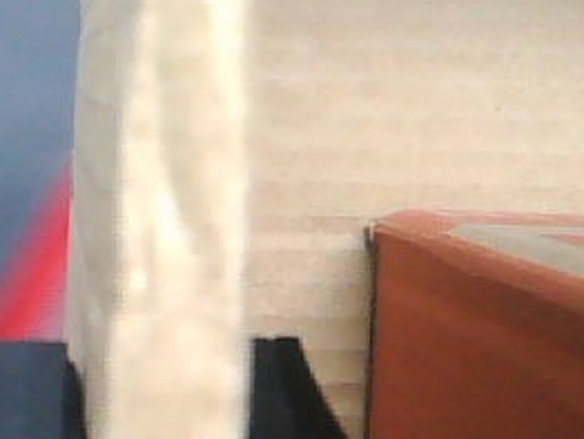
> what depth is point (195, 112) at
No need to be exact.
It's 8 centimeters away.
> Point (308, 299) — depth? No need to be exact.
It's about 26 centimeters away.
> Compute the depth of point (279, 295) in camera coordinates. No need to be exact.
26 centimeters or so.
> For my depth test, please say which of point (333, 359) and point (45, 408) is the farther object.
Point (333, 359).
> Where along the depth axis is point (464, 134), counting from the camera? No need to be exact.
Its depth is about 27 centimeters.
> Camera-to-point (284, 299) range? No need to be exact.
It's roughly 26 centimeters from the lens.
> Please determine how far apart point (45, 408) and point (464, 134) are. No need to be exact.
19 centimeters
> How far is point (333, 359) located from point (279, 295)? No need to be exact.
Just about 2 centimeters.
